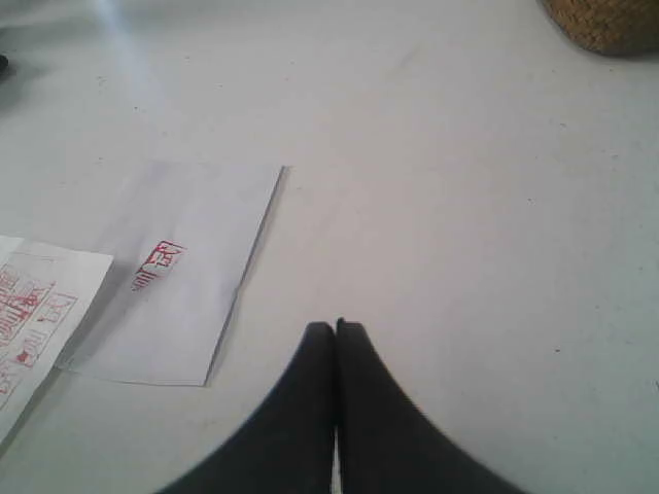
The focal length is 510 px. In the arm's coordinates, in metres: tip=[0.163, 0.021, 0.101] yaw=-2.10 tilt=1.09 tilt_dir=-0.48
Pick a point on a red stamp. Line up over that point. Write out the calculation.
Red stamp: pixel (166, 253)
Where the gripper would land: (356, 483)
Error right in the image ≈ -0.104 m
Error up in the image ≈ 0.123 m
Image right, in the arm's axes = (cos(yaw), sin(yaw)) = (cos(-2.10), sin(-2.10)) = (-0.505, -0.863)
Image up, in the arm's axes = (-sin(yaw), cos(yaw)) = (0.863, -0.505)
Move = error right × image right + error up × image up = -0.104 × (-0.505, -0.863) + 0.123 × (0.863, -0.505) = (0.159, 0.028) m
New position = tip + move = (0.163, 0.021) + (0.159, 0.028) = (0.322, 0.049) m
Length of the move = √(0.159² + 0.028²) = 0.161 m
Lined up already (within 0.02 m)? 0.161 ≥ 0.02, so no
